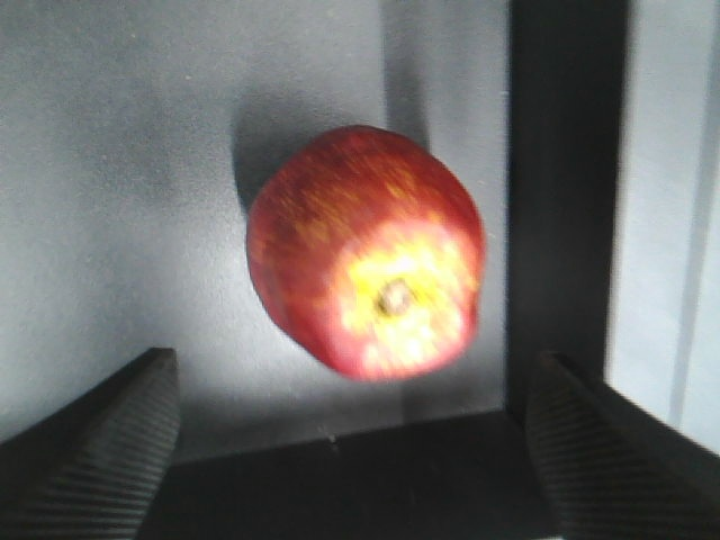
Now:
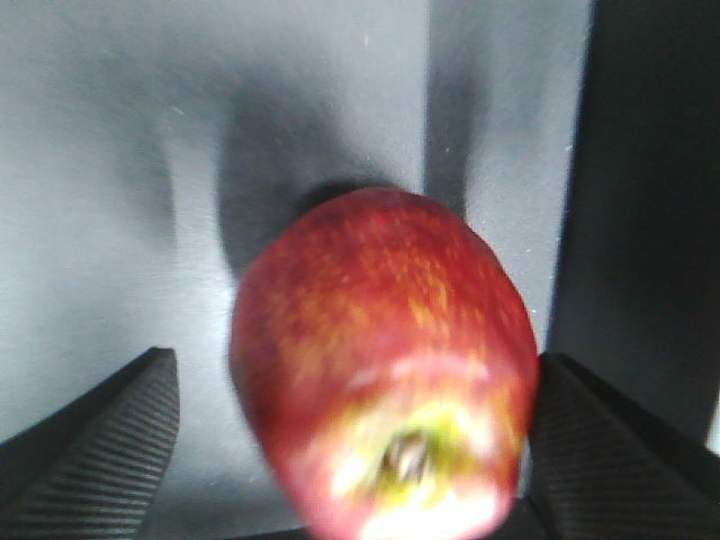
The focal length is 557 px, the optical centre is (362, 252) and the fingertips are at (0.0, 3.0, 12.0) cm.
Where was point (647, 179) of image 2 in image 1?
[562, 111]
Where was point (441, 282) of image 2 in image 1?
[408, 173]
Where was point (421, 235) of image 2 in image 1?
[390, 147]
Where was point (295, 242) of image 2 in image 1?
[296, 165]
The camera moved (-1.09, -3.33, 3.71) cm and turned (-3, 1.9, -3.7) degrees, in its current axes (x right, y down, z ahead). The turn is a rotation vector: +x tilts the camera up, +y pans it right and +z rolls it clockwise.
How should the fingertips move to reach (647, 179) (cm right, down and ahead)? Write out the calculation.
Same point in image 1: (562, 111)
Lens distortion: small
With the camera's turn undone = (562, 111) rotated by (3, -1.9, 3.7) degrees = (554, 94)
Parallax in x = 554 - 647 = -93 px
Pixels from centre = 554 - 362 = 192 px
Depth = (focal length · move right - pixels from centre · move ahead) / parallax = (557 · (-1.09) - 192 · 3.71) / (-93) = (-607.13 - 712.32) / (-93) = -1319.45 / (-93) = 14.2 cm
Right of the camera = (x - centre x) · depth / focal length = (647 - 362) · 14.2 / 557 = 7.3 cm
Down from the camera = (y - centre y) · depth / focal length = (179 - 252) · 14.2 / 557 = -1.9 cm
Offset = (right, down, depth) - fingertips = (7.3, -1.9, 14.2) - (0.0, 3.0, 12.0) = (7.3, -4.9, 2.2) cm
Would the fingertips close on that exact spot? no
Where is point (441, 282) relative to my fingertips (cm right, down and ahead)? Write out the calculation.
Same point in image 1: (408, 173)
Lens distortion: small
With the camera's turn undone = (408, 173) rotated by (3, -1.9, 3.7) degrees = (396, 146)
Parallax in y = 146 - 282 = -136 px
Pixels from centre = 146 - 252 = -106 px
Depth = (focal length · move down - pixels from centre · move ahead) / parallax = (557 · (-3.33) - (-106) · 3.71) / (-136) = (-1854.81 - (-393.26)) / (-136) = -1461.55 / (-136) = 10.7 cm
Right of the camera = (x - centre x) · depth / focal length = (441 - 362) · 10.7 / 557 = 1.5 cm
Down from the camera = (y - centre y) · depth / focal length = (282 - 252) · 10.7 / 557 = 0.6 cm
Offset = (right, down, depth) - fingertips = (1.5, 0.6, 10.7) - (0.0, 3.0, 12.0) = (1.5, -2.4, -1.3) cm
Would the fingertips close on that exact spot? no
